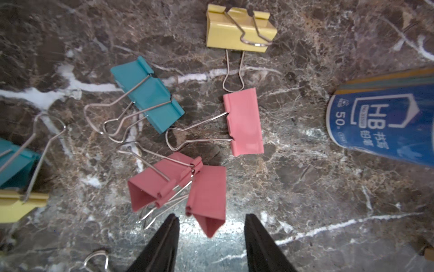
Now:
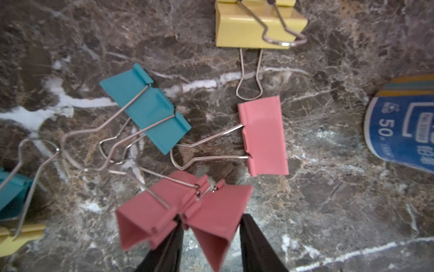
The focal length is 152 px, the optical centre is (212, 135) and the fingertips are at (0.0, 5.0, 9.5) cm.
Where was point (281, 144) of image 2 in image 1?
[258, 129]
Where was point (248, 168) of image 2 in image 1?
[232, 150]
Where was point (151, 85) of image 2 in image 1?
[151, 75]
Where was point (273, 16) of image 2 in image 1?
[251, 25]
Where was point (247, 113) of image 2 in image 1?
[230, 102]
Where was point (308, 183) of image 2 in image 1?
[282, 165]
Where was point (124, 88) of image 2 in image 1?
[129, 76]
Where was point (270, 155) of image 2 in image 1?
[249, 138]
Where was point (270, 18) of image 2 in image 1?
[248, 26]
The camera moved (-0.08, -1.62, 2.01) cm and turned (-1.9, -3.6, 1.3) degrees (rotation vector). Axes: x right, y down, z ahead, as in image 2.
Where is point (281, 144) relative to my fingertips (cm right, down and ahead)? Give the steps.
Same point in image 1: (258, 129)
Lens distortion: small
Corrected for the turn = (258, 129) rotated by (1.9, 3.6, -1.3) degrees = (269, 123)
Shift in y = 123 − 144 = -21 px
Pixels from centre = 123 − 135 = -12 px
Depth = (focal length × move down − pixels from centre × move ahead) ÷ shift = (152 × (-1.62) − (-12) × 2.01) ÷ (-21) = (-246.24 − (-24.12)) ÷ (-21) = -222.12 ÷ (-21) = 10.6 cm
Right of the camera = (x − centre x) × depth ÷ focal length = (281 − 212) × 10.6 ÷ 152 = 4.8 cm
Down from the camera = (y − centre y) × depth ÷ focal length = (144 − 135) × 10.6 ÷ 152 = 0.6 cm
From the fingertips = (right, down, depth) − fingertips = (4.8, 0.6, 10.6) − (0.0, 5.0, 9.5) = (4.8, -4.4, 1.1) cm
Between the fingers? no
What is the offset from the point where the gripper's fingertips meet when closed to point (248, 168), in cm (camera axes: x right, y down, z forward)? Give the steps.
Same point in image 1: (232, 150)
Lens distortion: small
Corrected for the turn = (232, 150) rotated by (1.9, 3.6, -1.3) degrees = (242, 144)
Shift in y = 144 − 168 = -24 px
Pixels from centre = 144 − 135 = 9 px
Depth = (focal length × move down − pixels from centre × move ahead) ÷ shift = (152 × (-1.62) − 9 × 2.01) ÷ (-24) = (-246.24 − 18.09) ÷ (-24) = -264.33 ÷ (-24) = 11.0 cm
Right of the camera = (x − centre x) × depth ÷ focal length = (248 − 212) × 11.0 ÷ 152 = 2.6 cm
Down from the camera = (y − centre y) × depth ÷ focal length = (168 − 135) × 11.0 ÷ 152 = 2.4 cm
From the fingertips = (right, down, depth) − fingertips = (2.6, 2.4, 11.0) − (0.0, 5.0, 9.5) = (2.6, -2.6, 1.5) cm
Between the fingers? no
